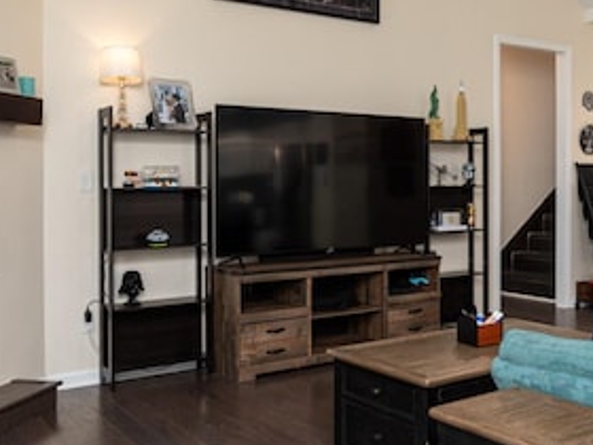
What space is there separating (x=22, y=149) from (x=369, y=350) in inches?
92.5

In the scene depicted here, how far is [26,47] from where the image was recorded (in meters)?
4.35

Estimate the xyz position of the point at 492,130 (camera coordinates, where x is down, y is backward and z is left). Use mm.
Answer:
(-770, -6010, -1640)

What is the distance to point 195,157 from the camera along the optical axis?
487 centimetres

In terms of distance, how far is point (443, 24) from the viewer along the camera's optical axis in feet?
19.4

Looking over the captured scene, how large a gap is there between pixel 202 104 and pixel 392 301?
185 cm

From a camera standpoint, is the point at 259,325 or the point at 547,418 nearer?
the point at 547,418

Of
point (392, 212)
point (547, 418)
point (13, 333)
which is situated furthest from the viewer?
point (392, 212)

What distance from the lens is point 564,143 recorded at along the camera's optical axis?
6667 mm

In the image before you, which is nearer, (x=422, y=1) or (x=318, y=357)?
(x=318, y=357)

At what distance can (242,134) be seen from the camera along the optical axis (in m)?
4.72

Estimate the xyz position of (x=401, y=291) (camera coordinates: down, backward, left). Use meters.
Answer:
(0.49, -5.32, -0.76)

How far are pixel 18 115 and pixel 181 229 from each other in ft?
3.88

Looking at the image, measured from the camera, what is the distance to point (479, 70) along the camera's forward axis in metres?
6.08

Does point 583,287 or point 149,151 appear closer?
point 149,151

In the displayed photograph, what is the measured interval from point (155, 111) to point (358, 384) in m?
2.34

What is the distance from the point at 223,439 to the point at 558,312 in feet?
12.8

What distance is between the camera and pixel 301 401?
13.7ft

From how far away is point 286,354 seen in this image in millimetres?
4736

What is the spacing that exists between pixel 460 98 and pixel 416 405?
356 centimetres

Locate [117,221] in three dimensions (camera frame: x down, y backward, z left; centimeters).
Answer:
(-1, -467, 105)

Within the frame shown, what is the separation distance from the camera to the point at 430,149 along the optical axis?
5.87 metres

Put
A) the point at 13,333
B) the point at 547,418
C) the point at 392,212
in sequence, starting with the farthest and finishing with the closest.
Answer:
the point at 392,212, the point at 13,333, the point at 547,418
